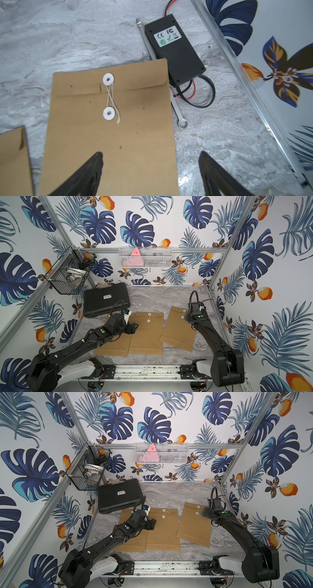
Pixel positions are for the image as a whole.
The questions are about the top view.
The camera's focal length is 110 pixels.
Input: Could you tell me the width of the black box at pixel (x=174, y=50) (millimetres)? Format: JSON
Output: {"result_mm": 75}
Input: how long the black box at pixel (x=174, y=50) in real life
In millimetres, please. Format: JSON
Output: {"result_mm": 143}
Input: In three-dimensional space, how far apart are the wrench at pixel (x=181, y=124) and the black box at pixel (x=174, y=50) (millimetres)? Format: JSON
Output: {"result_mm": 141}
